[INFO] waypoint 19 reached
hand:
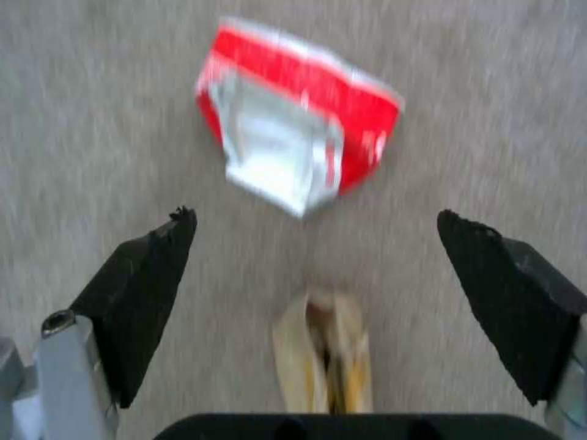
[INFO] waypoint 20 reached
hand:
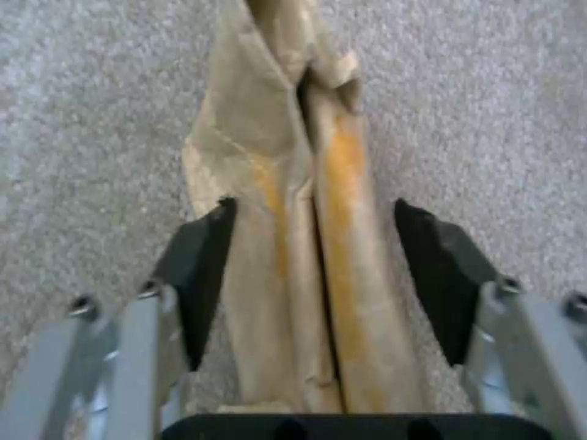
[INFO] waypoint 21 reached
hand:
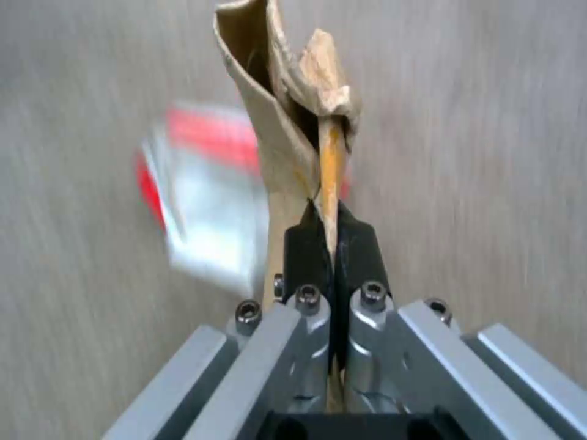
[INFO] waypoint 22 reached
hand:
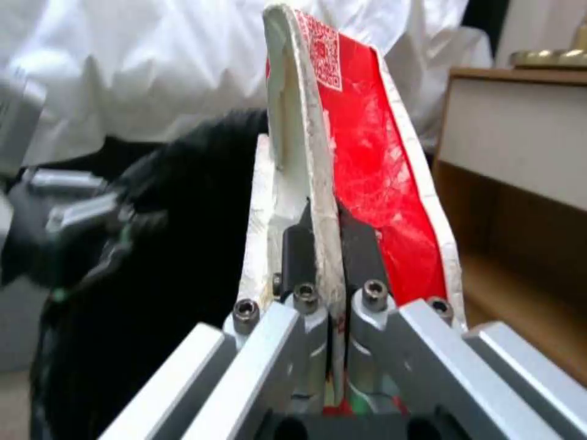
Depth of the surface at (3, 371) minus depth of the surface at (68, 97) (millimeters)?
100 mm
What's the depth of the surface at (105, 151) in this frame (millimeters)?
464 mm
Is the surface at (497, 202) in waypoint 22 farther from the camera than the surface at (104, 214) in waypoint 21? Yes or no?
yes
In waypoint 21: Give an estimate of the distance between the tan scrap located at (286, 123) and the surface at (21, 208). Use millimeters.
233 mm
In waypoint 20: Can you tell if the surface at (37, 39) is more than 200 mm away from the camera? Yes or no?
no
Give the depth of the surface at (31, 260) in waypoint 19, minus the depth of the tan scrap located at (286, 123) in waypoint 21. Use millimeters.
98 mm
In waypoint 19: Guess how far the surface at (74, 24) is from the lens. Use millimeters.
252 mm
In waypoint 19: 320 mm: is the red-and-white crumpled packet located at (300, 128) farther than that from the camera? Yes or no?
no
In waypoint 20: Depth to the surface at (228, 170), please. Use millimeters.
121 mm
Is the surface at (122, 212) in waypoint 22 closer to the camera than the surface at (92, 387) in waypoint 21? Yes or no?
no
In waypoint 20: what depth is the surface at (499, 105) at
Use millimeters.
148 mm
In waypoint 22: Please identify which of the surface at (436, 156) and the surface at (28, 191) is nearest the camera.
the surface at (28, 191)
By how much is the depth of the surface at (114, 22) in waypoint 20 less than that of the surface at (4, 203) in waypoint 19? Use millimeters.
102 mm
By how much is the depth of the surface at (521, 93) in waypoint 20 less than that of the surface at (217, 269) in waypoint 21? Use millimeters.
64 mm
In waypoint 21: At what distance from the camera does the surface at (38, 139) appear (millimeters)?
253 mm
